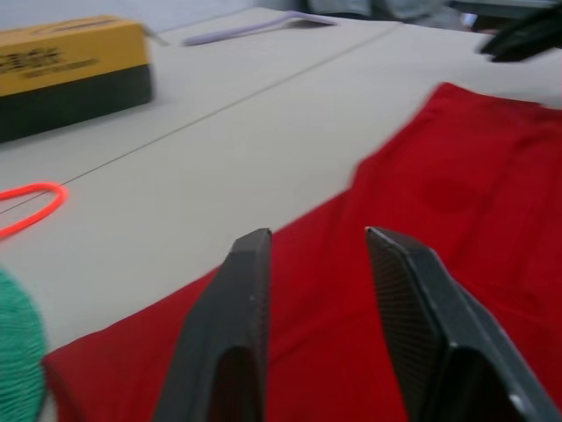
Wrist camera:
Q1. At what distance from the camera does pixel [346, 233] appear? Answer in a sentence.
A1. The camera sees pixel [346, 233] at a depth of 21.5 centimetres.

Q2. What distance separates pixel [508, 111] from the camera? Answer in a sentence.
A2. The z-distance from the camera to pixel [508, 111] is 34.1 centimetres.

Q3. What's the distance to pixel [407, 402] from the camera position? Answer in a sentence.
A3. Pixel [407, 402] lies at roughly 7.0 centimetres from the camera.

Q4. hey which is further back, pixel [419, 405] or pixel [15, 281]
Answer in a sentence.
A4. Depth comparison of pixel [419, 405] and pixel [15, 281]: the farther is pixel [15, 281].

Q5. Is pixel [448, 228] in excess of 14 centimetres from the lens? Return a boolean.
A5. true

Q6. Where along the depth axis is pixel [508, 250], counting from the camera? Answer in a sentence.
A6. The z-distance from the camera to pixel [508, 250] is 19.7 centimetres.

